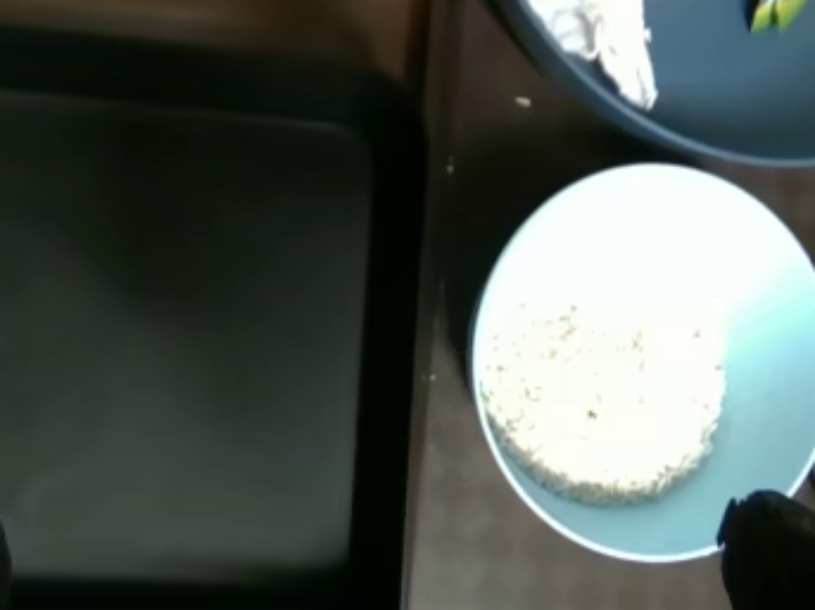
the black tray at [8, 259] separation from fingertips (mm): 194
